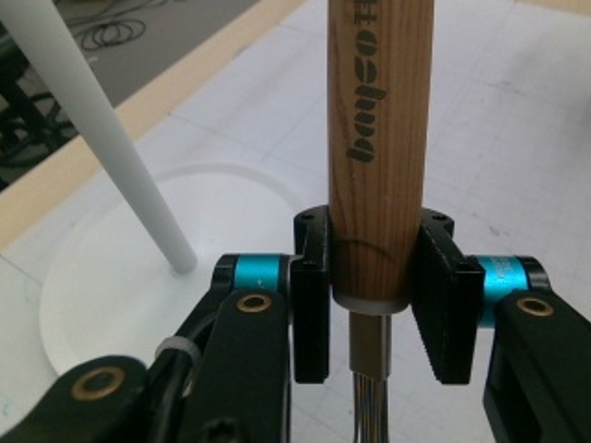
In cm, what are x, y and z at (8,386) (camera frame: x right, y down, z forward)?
(-18.6, 10.8, 27.8)

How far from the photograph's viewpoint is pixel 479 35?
477 millimetres

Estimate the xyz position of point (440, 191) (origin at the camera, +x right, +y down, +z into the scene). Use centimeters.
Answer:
(12.7, -2.7, 34.0)

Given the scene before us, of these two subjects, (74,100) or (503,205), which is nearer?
(74,100)

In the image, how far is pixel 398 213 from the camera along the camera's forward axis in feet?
0.27

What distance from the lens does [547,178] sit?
33.7 centimetres

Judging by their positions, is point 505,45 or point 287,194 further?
point 505,45

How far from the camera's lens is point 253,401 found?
5.0 centimetres

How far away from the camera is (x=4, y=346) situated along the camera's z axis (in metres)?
0.29

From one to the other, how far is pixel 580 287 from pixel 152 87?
48.1 cm

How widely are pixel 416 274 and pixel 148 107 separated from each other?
0.43m

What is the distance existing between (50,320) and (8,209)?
156mm

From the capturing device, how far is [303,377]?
0.08 meters

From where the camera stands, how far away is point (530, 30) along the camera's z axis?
47.5 centimetres

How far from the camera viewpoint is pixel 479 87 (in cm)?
41.7

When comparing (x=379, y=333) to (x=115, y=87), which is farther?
(x=115, y=87)

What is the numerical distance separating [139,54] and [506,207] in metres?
1.80

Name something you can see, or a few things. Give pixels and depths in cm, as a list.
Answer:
- handle [373, 139]: 8.1 cm
